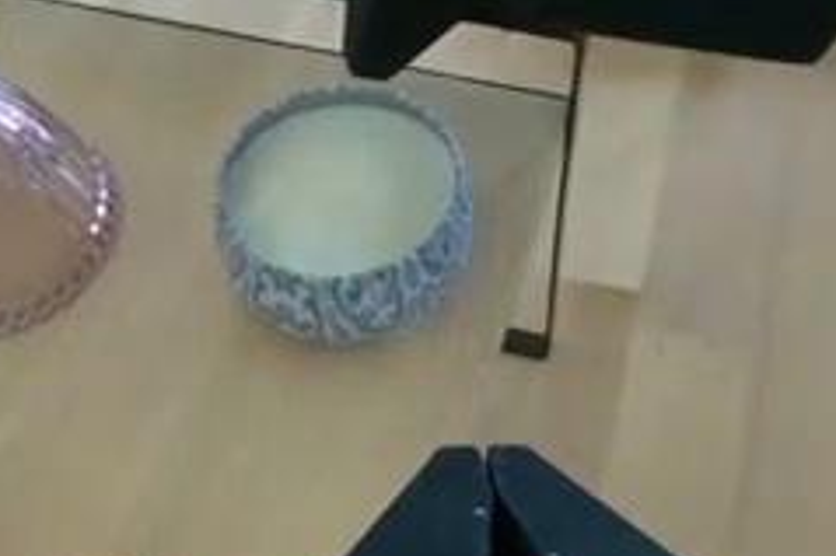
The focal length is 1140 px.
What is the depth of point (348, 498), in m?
0.260
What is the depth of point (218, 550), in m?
0.256
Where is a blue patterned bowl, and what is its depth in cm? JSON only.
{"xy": [341, 194], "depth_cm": 27.2}
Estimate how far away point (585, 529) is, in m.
0.085
